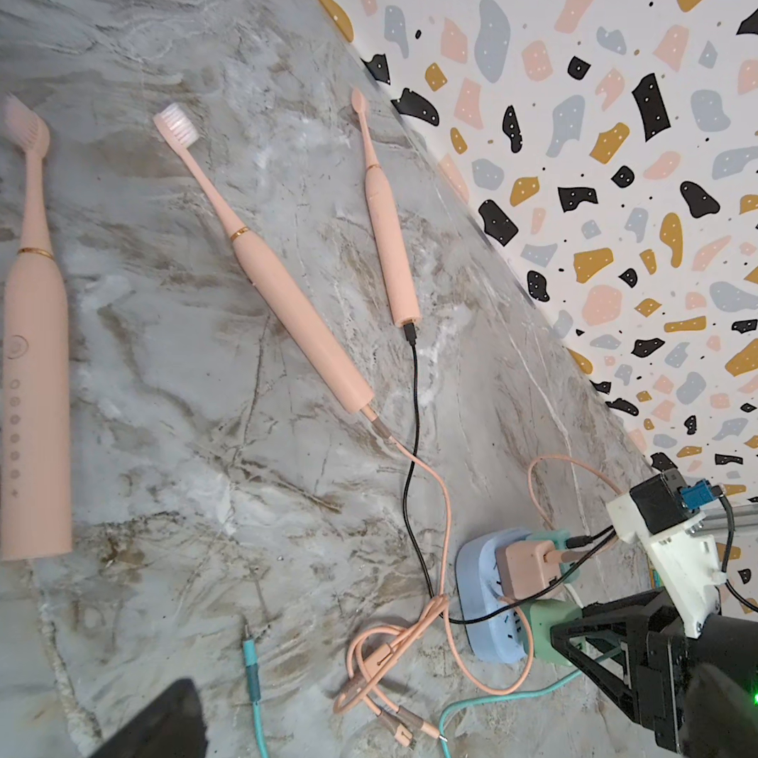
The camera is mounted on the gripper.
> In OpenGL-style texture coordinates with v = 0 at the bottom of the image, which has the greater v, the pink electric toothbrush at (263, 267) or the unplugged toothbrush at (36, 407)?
The pink electric toothbrush
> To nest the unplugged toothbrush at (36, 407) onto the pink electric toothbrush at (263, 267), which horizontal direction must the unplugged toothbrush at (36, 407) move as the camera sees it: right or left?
Right
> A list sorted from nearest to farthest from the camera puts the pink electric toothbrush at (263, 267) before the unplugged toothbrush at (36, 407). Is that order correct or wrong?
Wrong
